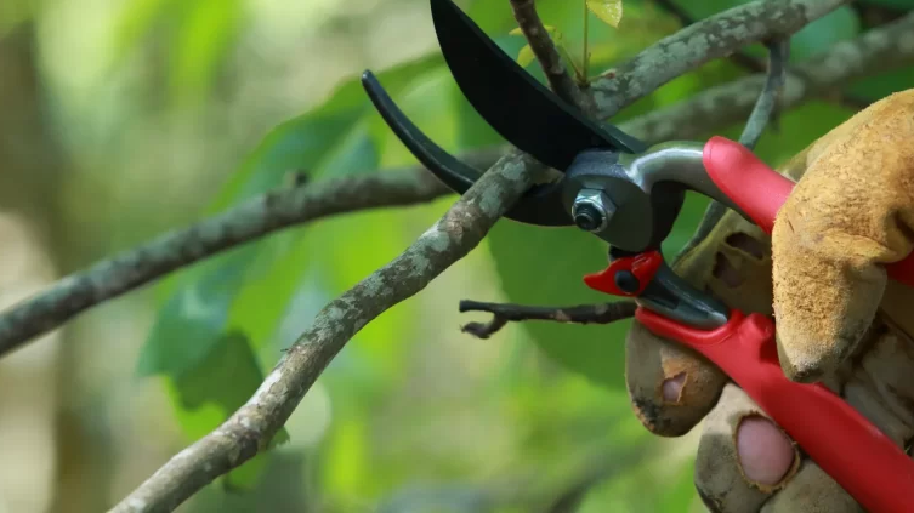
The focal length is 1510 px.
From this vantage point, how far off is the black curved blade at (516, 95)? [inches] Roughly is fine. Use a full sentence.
The camera depth at the black curved blade at (516, 95) is 17 inches.

